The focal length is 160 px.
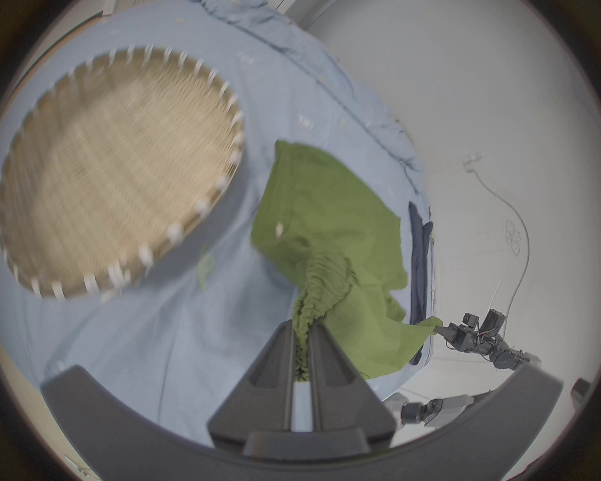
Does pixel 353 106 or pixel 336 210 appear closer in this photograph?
pixel 336 210

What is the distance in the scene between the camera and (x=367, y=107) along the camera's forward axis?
1.619 ft

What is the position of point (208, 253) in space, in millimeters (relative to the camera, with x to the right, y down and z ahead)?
(-102, 15, 168)

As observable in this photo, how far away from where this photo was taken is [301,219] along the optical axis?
21.8 centimetres

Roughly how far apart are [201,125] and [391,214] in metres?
0.538

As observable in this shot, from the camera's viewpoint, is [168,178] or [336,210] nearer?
[168,178]

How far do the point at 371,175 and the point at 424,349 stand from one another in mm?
870

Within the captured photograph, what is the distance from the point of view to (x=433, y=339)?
68.0 centimetres

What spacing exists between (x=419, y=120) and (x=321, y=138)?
5.332 feet

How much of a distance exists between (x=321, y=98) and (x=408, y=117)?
4.730 ft

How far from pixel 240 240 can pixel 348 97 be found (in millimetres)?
635

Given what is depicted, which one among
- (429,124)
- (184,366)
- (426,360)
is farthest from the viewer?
(429,124)

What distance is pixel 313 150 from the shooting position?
27.6 cm

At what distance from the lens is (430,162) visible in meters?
1.136

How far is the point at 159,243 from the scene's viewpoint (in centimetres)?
8.9

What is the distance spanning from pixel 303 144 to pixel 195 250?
24.3cm

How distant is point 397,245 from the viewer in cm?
44.8

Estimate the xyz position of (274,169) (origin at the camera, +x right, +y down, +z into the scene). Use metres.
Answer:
(-0.036, -0.100, 0.216)

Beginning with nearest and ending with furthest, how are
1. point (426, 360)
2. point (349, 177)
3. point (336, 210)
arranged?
1. point (336, 210)
2. point (349, 177)
3. point (426, 360)

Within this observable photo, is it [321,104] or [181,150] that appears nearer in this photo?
[181,150]

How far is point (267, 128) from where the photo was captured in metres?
0.243

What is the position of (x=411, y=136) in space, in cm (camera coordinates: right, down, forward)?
(114.8, -107.7, 127.8)

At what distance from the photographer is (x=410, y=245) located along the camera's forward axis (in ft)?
1.925
